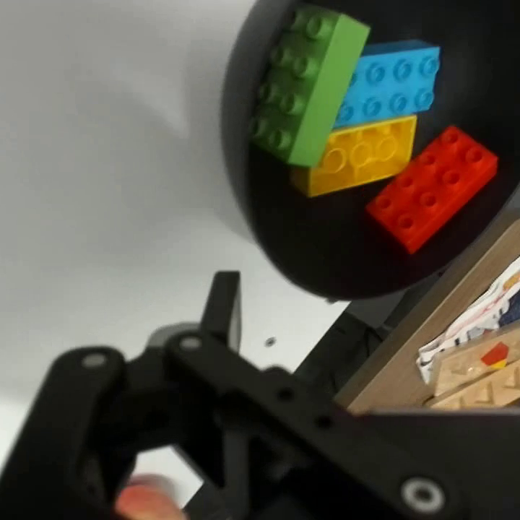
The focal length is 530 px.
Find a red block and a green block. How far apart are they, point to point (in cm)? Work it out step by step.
Red block: pixel (432, 190), depth ≈ 27.5 cm
Green block: pixel (319, 94), depth ≈ 21.6 cm
Offset across the image ≈ 7.0 cm
Depth offset = 27.5 − 21.6 = 5.9 cm
Distance = √(offset across the image² + depth offset²) = √(7.0² + 5.9²) = 9.2 cm
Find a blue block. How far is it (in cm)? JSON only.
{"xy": [395, 83], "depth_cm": 24.9}
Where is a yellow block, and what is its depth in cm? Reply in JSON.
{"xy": [366, 154], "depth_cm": 26.4}
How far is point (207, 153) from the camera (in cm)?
24.9
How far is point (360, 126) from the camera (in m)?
0.252
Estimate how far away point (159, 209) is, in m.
0.251
